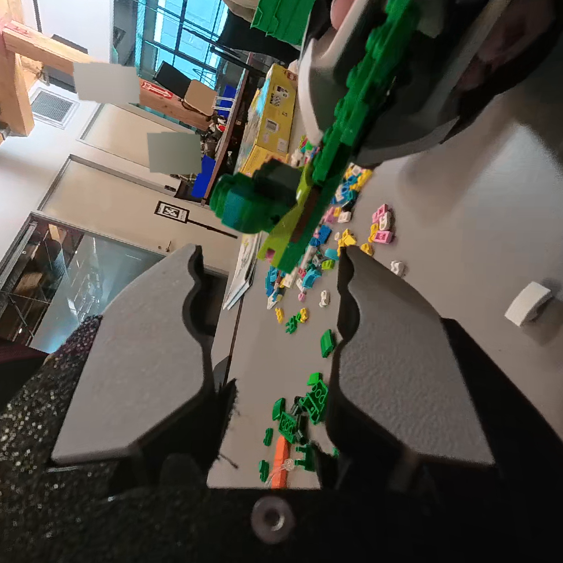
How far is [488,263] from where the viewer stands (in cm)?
16.6

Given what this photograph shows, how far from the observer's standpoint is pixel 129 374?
0.245ft

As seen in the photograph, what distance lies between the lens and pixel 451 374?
7.8 cm

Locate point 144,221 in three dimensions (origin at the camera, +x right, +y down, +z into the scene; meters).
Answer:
(-1.757, -0.792, 4.433)

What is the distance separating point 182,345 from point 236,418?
38.6 centimetres

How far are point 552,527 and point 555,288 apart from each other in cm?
10.6

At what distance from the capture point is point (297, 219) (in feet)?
0.420

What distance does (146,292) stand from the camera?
9.8 centimetres

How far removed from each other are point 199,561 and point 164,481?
0.014m

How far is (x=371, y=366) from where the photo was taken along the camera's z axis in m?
0.079

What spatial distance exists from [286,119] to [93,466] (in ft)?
2.288

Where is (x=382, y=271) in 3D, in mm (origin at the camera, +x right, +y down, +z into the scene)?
(31, -4, 112)

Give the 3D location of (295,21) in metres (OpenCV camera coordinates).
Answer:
(0.019, -0.396, 0.527)

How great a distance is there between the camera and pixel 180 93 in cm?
265.2

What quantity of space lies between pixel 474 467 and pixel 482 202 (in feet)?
0.502

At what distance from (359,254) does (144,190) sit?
4.997m

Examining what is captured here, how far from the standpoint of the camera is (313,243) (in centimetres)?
36.2

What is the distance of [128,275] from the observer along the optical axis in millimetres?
4090
